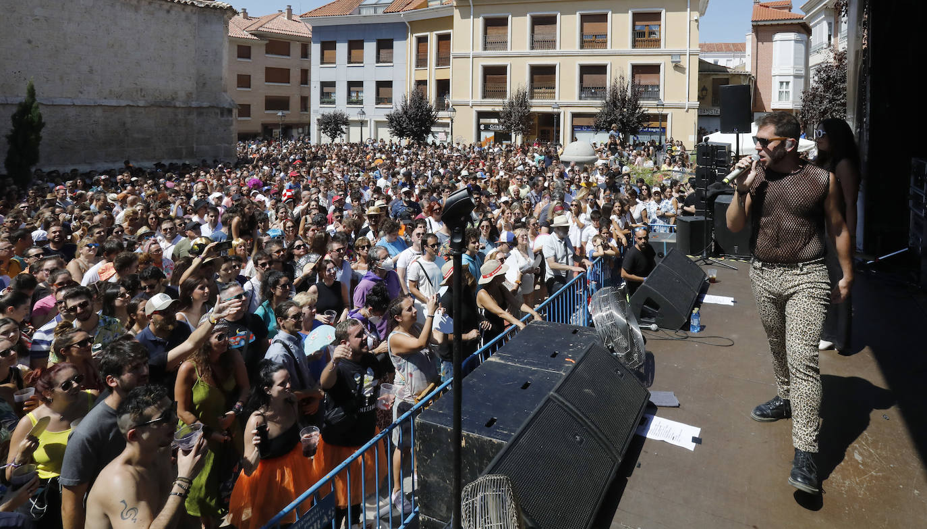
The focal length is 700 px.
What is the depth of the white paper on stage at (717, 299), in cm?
778.9
